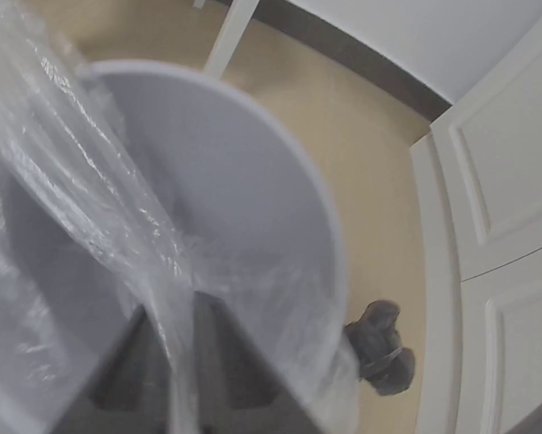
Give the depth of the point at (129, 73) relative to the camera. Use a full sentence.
From the lens, the point at (129, 73) is about 15.7 cm away.
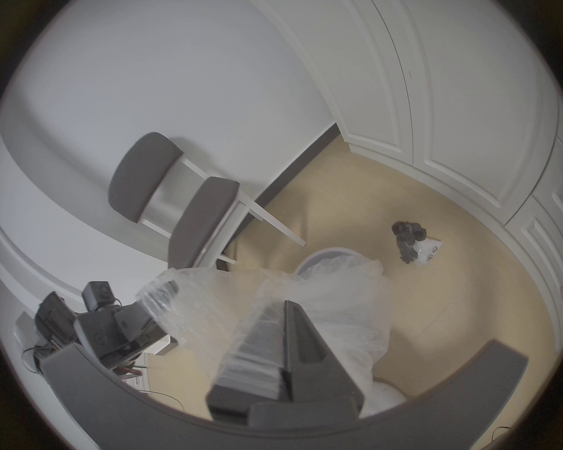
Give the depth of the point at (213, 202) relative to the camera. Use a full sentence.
From the lens, the point at (213, 202) is about 42.5 cm away.
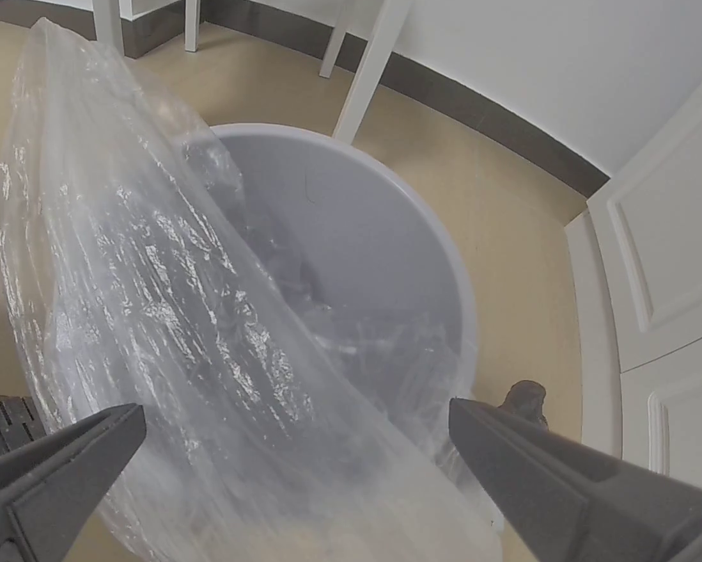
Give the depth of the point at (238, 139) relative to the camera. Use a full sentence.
From the lens, the point at (238, 139) is about 19.7 cm away.
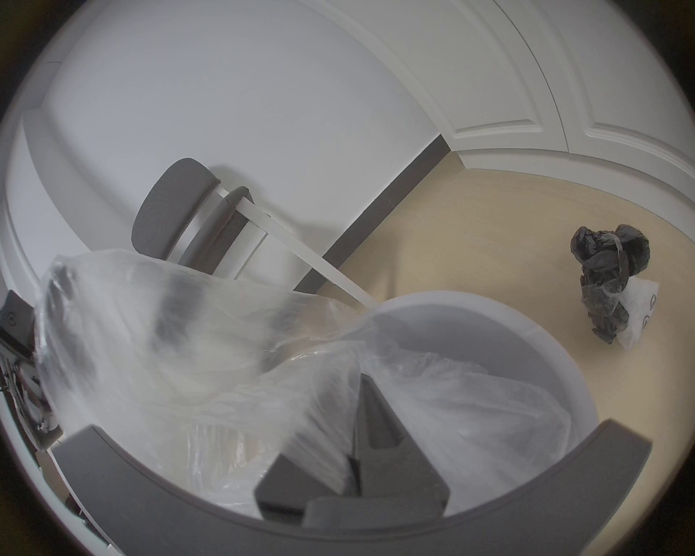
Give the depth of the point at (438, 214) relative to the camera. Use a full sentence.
From the lens, the point at (438, 214) is about 54.4 cm away.
